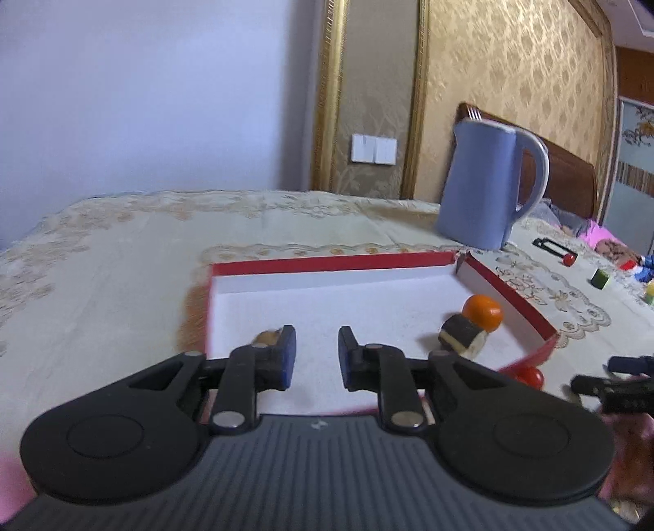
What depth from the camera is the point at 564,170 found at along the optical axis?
138.4 cm

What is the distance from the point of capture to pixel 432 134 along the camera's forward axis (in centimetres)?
104.6

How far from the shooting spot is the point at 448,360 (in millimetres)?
88

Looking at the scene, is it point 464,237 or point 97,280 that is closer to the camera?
point 97,280

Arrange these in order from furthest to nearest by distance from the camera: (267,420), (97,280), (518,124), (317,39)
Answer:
(518,124) > (317,39) > (97,280) > (267,420)

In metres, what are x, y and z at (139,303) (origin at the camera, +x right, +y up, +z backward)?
(-0.182, -0.046, -0.271)

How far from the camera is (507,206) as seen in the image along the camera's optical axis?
466 mm

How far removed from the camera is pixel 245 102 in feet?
2.729

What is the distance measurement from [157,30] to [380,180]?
0.903 meters

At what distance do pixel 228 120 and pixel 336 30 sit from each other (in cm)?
43.3

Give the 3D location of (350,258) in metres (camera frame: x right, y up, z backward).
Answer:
(0.035, 0.000, -0.334)

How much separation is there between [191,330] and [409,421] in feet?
0.767

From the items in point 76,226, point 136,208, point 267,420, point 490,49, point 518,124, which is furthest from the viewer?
point 518,124

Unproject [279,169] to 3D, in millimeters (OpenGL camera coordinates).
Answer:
(-128, 290, -964)

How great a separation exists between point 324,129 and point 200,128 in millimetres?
378

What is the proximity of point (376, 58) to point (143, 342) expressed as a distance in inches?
39.02

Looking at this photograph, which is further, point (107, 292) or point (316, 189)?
point (316, 189)

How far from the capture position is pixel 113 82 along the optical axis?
0.647m

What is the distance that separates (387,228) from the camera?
20.85 inches

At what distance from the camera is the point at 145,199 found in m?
0.576

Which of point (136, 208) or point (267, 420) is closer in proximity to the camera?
point (267, 420)

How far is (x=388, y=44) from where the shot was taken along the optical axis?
2.645 ft

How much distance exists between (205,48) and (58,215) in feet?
2.071
